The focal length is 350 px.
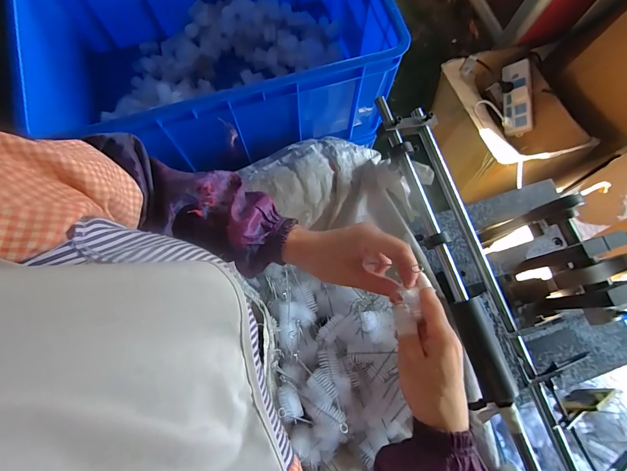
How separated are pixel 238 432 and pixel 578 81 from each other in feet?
4.365

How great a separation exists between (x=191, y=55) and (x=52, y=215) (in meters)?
0.740

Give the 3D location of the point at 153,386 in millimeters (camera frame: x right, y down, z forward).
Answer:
(-78, 73, 169)

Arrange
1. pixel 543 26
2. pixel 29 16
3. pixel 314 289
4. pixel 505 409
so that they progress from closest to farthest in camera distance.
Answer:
pixel 505 409 → pixel 314 289 → pixel 29 16 → pixel 543 26

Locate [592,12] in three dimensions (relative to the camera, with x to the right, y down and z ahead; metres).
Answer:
(0.906, -0.723, 1.128)

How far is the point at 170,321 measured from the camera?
0.599ft

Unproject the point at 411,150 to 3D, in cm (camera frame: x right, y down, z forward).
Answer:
(13.7, -11.9, 48.6)

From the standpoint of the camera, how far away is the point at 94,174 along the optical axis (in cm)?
27.9

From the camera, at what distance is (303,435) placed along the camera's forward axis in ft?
1.436

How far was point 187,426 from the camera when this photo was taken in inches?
7.10

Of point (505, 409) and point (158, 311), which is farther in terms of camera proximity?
point (505, 409)

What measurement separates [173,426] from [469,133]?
1116 millimetres

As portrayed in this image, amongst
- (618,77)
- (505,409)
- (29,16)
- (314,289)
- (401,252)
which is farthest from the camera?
(618,77)

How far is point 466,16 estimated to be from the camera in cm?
147.5

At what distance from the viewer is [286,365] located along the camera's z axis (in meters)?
0.467

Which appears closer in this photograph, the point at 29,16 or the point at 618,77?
the point at 29,16

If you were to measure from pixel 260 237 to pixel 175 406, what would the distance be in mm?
195

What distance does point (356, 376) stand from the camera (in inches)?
18.20

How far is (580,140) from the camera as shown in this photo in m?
1.001

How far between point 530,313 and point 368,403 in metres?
0.268

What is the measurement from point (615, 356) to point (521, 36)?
1.056m

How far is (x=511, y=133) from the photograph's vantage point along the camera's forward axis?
112.2 cm

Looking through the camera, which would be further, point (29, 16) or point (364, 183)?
point (29, 16)
